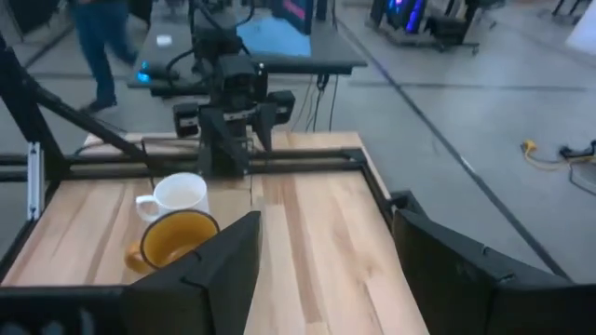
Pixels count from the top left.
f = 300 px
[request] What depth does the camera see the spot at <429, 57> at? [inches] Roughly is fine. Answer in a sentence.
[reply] The spot at <429, 57> appears at a camera distance of 168 in.
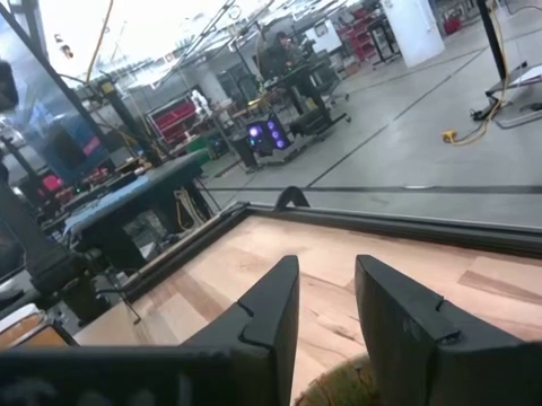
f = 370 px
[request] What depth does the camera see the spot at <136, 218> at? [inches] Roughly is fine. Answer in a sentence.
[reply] The spot at <136, 218> appears at a camera distance of 44 in.
